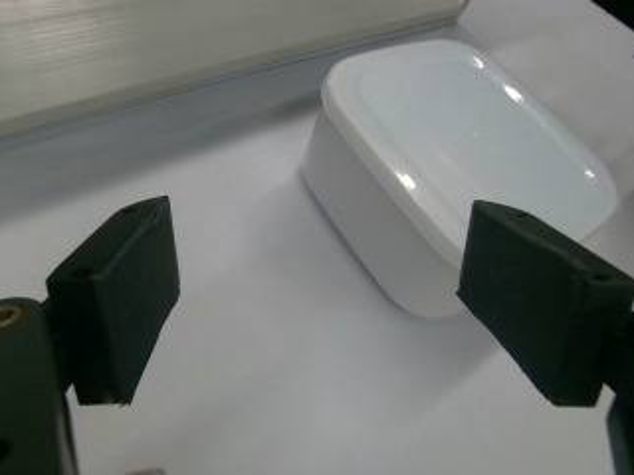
(1) Find the distance between point <240, 355> and the camera.
(A) 32.2cm
(B) 17.6cm
Solution: (B) 17.6cm
(2) Find the distance between point <347, 388> and the camera.
(A) 18.3cm
(B) 37.9cm
Solution: (A) 18.3cm
(3) Find the distance between point <248, 351> and the camera.
(A) 17.8cm
(B) 38.4cm
Solution: (A) 17.8cm
(4) Find the distance between point <181, 129> and the camera.
(A) 40.4cm
(B) 7.6cm
(C) 23.1cm
(D) 13.3cm
Solution: (C) 23.1cm
(5) Find the distance between point <70, 173> and the camera.
(A) 19.6cm
(B) 35.4cm
(C) 64.0cm
(D) 10.9cm
Solution: (A) 19.6cm
